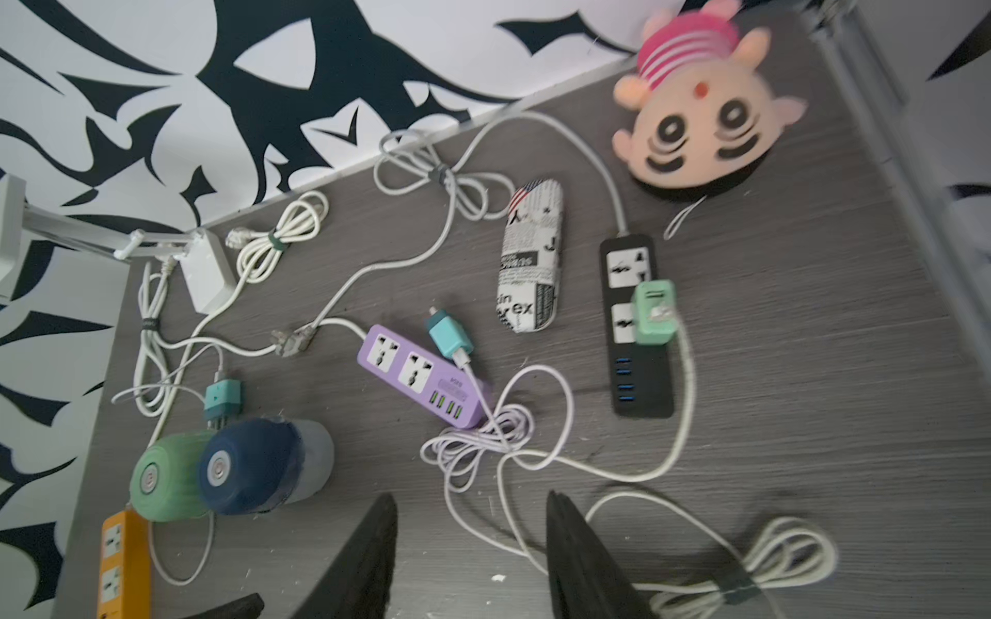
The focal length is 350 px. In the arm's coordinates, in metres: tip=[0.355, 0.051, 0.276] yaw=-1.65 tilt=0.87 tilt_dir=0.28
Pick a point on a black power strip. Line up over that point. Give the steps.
Black power strip: pixel (638, 366)
Going straight down, the gripper lands at: (585, 463)
Error right in the picture ≈ 0.053 m
Error up in the picture ≈ 0.075 m
Picture right, in the arm's axes = (cos(yaw), sin(yaw)) = (cos(-1.65), sin(-1.65)) = (-0.079, -0.997)
Picture up, in the arm's axes = (-sin(yaw), cos(yaw)) = (0.997, -0.079)
Move = error right × picture right + error up × picture up = 0.053 × (-0.079, -0.997) + 0.075 × (0.997, -0.079) = (0.071, -0.059) m
Goal = tip + move = (0.355, 0.051) + (0.071, -0.059) = (0.426, -0.008) m
Length of the move = √(0.071² + (-0.059)²) = 0.092 m
Already lined up (within 0.02 m)? 0.092 ≥ 0.02, so no
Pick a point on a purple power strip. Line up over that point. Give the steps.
Purple power strip: pixel (428, 379)
Going straight down, the gripper lands at: (585, 463)
Error right in the picture ≈ -0.151 m
Error up in the picture ≈ 0.074 m
Picture right, in the arm's axes = (cos(yaw), sin(yaw)) = (cos(-1.65), sin(-1.65)) = (-0.079, -0.997)
Picture up, in the arm's axes = (-sin(yaw), cos(yaw)) = (0.997, -0.079)
Move = error right × picture right + error up × picture up = -0.151 × (-0.079, -0.997) + 0.074 × (0.997, -0.079) = (0.086, 0.145) m
Goal = tip + move = (0.355, 0.051) + (0.086, 0.145) = (0.441, 0.196) m
Length of the move = √(0.086² + 0.145²) = 0.169 m
Already lined up (within 0.02 m)? 0.169 ≥ 0.02, so no
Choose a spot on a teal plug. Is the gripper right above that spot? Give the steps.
Teal plug: pixel (445, 329)
Going straight down, the gripper lands at: (585, 463)
Error right in the picture ≈ -0.127 m
Error up in the picture ≈ 0.120 m
Picture right, in the arm's axes = (cos(yaw), sin(yaw)) = (cos(-1.65), sin(-1.65)) = (-0.079, -0.997)
Picture up, in the arm's axes = (-sin(yaw), cos(yaw)) = (0.997, -0.079)
Move = error right × picture right + error up × picture up = -0.127 × (-0.079, -0.997) + 0.120 × (0.997, -0.079) = (0.130, 0.117) m
Goal = tip + move = (0.355, 0.051) + (0.130, 0.117) = (0.485, 0.168) m
Length of the move = √(0.130² + 0.117²) = 0.175 m
Lined up (within 0.02 m)? 0.175 ≥ 0.02, so no
